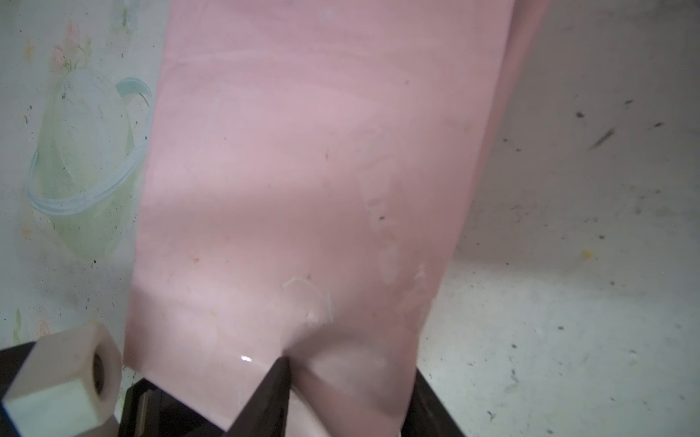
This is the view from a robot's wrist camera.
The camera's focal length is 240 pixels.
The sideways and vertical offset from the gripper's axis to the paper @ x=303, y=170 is 0.5 inches to the left and 2.7 inches up.
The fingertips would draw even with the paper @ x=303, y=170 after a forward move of 0.8 inches.
